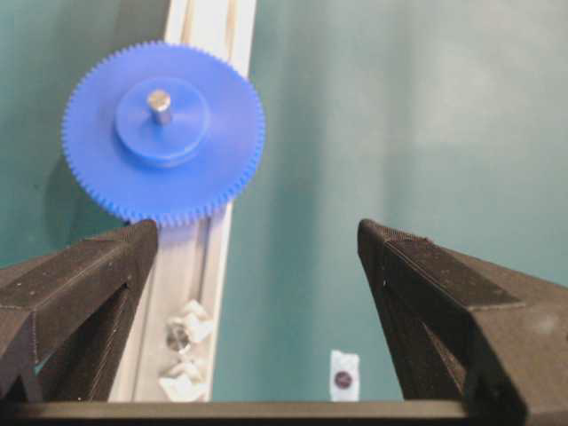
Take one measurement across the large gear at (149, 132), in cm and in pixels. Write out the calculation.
Real size ≈ 12.4 cm
Opposite edges: (63, 118), (261, 151)
Size in the image = √((261 - 63)² + (151 - 118)²) = 201 px
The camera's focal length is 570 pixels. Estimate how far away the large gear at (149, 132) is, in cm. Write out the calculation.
Distance from the camera = focal length · real size / size in the image = 570 · 12.4 / 201 = 35.2 cm
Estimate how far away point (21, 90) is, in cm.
41.3
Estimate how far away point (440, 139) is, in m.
0.43
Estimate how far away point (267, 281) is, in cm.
38.4
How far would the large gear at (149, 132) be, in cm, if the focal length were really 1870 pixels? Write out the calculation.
Distance from the camera = focal length · real size / size in the image = 1870 · 12.4 / 201 = 115.4 cm
